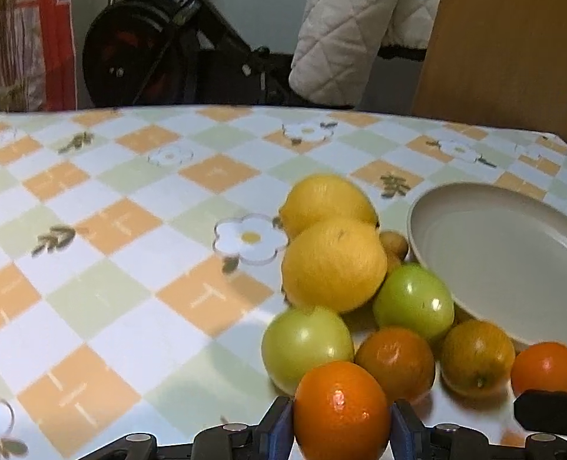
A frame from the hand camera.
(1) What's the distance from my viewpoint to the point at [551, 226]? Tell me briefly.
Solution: Estimated at 0.352 meters.
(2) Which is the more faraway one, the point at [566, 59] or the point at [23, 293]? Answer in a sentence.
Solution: The point at [566, 59] is more distant.
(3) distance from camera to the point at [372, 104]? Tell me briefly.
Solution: 1.197 meters or so.
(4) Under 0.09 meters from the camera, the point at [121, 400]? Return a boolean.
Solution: False
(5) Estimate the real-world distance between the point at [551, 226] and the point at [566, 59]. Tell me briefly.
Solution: Roughly 0.409 meters.
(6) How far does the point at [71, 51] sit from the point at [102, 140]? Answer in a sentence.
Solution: The distance is about 0.752 meters.
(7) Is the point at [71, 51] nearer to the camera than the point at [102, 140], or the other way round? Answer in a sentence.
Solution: The point at [102, 140] is nearer the lens.
